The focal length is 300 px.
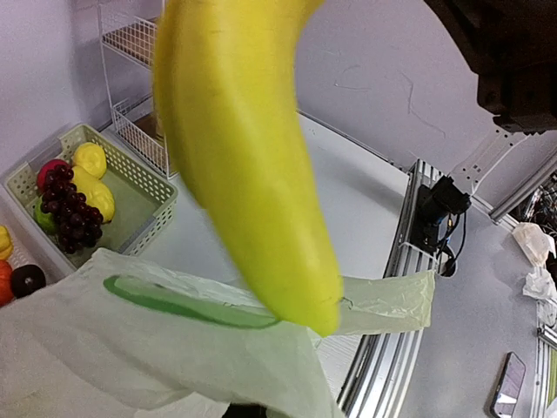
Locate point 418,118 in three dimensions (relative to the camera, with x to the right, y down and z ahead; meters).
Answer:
(0.383, -0.221, 0.682)

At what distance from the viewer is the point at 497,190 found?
68.2cm

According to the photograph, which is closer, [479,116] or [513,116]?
[513,116]

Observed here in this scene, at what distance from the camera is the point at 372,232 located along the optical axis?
1.991 ft

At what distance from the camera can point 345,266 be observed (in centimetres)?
54.2

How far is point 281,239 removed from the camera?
9.7cm

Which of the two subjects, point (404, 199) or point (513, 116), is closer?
point (513, 116)

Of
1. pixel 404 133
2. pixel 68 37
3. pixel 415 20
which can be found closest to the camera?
pixel 68 37

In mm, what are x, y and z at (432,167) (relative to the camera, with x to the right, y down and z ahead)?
(462, -105, 758)

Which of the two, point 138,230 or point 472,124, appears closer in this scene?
point 138,230

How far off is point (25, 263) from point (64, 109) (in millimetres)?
326

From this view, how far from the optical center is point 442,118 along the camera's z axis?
648mm

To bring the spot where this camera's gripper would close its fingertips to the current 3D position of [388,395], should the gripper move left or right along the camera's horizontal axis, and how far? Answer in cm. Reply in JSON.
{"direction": "right", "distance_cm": 19.8}

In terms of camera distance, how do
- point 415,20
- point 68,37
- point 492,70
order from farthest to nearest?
point 415,20 → point 68,37 → point 492,70

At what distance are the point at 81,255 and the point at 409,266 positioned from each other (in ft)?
2.047

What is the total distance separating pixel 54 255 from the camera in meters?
0.329

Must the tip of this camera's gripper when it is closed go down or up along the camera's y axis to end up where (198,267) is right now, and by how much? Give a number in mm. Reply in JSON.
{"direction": "down", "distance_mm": 54}

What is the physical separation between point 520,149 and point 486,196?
187 mm

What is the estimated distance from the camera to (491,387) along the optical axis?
1.385ft

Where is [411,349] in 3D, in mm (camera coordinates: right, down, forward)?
(254, 262, 450)

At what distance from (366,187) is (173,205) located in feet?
1.455

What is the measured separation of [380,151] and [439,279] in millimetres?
399

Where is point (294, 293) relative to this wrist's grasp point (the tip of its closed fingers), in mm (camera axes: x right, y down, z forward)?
(10, -19, 17)

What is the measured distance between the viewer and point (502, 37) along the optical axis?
3.56 inches

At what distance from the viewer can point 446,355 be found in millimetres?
458

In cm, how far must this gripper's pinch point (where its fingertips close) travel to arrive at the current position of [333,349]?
41.1

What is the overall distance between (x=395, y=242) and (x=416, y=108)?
0.346 m
